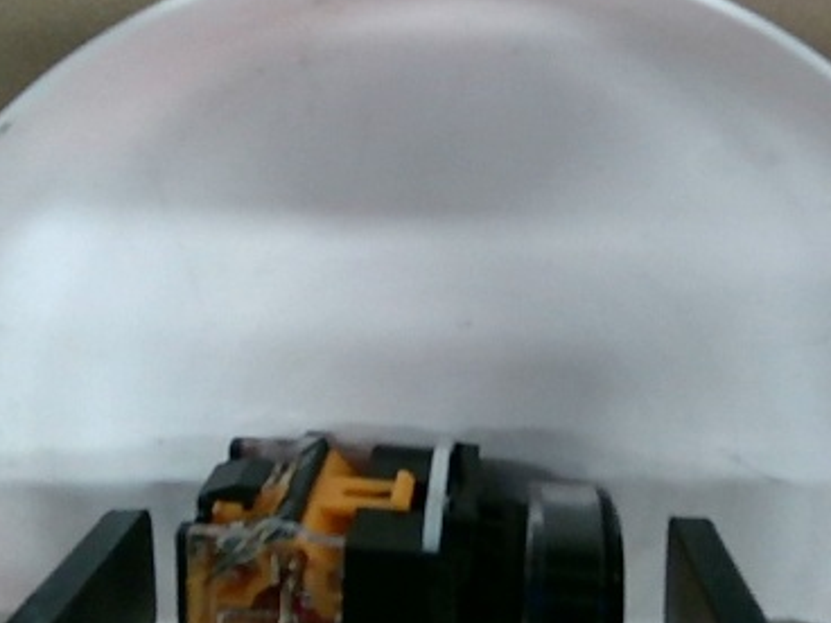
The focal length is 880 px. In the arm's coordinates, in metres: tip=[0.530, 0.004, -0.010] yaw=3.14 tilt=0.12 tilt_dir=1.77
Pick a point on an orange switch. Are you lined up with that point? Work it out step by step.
Orange switch: pixel (391, 601)
Where the gripper would land: (417, 538)
Offset right in the picture ≈ -0.003 m
Offset up in the picture ≈ 0.013 m (measured parallel to the ground, though from here the point appears below the landing spot)
Picture right, in the arm's axes = (cos(yaw), sin(yaw)) = (cos(3.14), sin(3.14)) = (-1.000, 0.002)
Picture up, in the arm's axes = (-sin(yaw), cos(yaw)) = (-0.002, -1.000)
Move = offset right · picture right + offset up · picture up = -0.003 · (-1.000, 0.002) + 0.013 · (-0.002, -1.000) = (0.003, -0.013) m
Goal = tip + move = (0.530, 0.004) + (0.003, -0.013) = (0.533, -0.009) m
Length of the move = √(0.003² + (-0.013)²) = 0.013 m
Lined up (within 0.02 m)? 0.013 < 0.02, so yes
